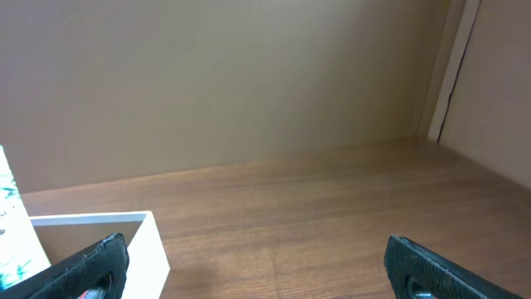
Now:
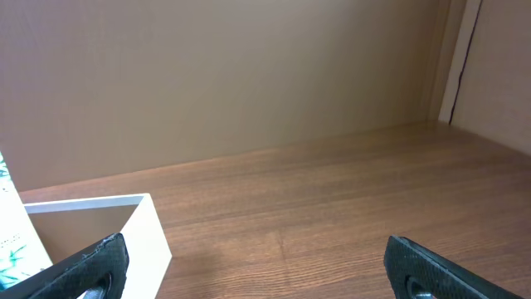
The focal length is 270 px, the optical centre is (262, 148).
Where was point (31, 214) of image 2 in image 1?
[36, 227]
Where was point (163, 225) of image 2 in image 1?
[161, 236]
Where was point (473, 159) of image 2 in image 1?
[457, 180]
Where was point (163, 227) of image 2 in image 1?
[161, 238]
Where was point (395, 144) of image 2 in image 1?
[385, 160]
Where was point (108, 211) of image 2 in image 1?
[110, 226]
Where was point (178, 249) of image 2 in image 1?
[176, 262]
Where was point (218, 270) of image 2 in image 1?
[214, 284]
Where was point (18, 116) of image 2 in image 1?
[19, 122]
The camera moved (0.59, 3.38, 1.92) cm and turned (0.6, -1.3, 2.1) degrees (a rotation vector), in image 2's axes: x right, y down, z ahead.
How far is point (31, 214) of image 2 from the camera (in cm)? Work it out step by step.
Match in image 1: (36, 227)
Lens distortion: small
Corrected for the turn = (36, 227) rotated by (-0.6, 1.3, -2.1) degrees = (49, 237)
Disparity in y = 237 - 214 = 23 px
Pixels from centre = 237 - 148 = 89 px
Depth = (focal length × move down - pixels from centre × move ahead) / disparity = (270 × 3.38 - 89 × 1.92) / 23 = (912.6 - 170.88) / 23 = 741.72 / 23 = 32.2 cm
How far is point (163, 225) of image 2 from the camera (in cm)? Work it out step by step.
Match in image 1: (161, 236)
Lens distortion: small
Corrected for the turn = (161, 236) rotated by (-0.6, 1.3, -2.1) degrees = (171, 242)
Disparity in y = 242 - 225 = 17 px
Pixels from centre = 242 - 148 = 94 px
Depth = (focal length × move down - pixels from centre × move ahead) / disparity = (270 × 3.38 - 94 × 1.92) / 17 = (912.6 - 180.48) / 17 = 732.12 / 17 = 43.1 cm
